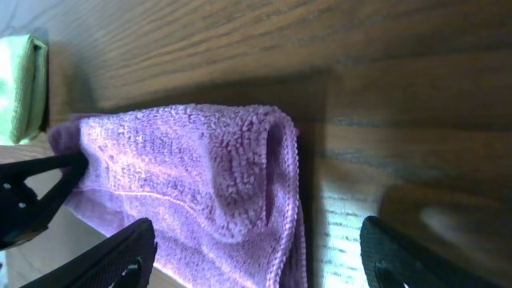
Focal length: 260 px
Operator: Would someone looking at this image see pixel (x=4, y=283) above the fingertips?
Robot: no
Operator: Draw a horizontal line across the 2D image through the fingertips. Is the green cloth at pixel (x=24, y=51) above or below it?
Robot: above
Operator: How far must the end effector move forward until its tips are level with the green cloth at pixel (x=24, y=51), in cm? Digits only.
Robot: 27.5
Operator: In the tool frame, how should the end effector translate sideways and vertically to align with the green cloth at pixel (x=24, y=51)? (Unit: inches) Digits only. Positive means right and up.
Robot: (-11.6, 1.6)
